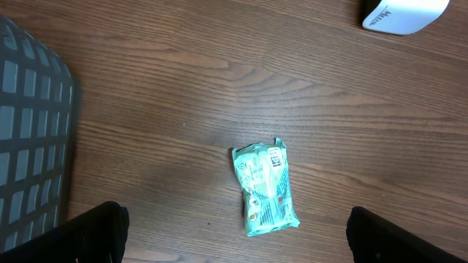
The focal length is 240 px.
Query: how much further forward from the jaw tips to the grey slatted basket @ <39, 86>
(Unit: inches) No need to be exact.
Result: 6 in more.
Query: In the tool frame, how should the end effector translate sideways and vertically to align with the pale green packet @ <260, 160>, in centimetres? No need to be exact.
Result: The in-plane displacement from the gripper axis to the pale green packet @ <260, 160> amounts to 4 cm right and 10 cm down.
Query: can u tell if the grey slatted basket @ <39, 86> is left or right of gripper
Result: left
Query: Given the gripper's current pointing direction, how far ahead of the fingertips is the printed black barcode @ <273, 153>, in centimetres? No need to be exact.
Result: Estimated 21 cm.
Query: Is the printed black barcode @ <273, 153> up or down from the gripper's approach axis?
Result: In the gripper frame, the vertical direction toward the printed black barcode @ <273, 153> is down.
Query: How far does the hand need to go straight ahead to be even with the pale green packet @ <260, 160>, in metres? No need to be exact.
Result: The pale green packet @ <260, 160> is 0.20 m ahead.
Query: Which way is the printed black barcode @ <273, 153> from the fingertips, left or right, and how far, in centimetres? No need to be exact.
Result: I'd say 5 cm right.
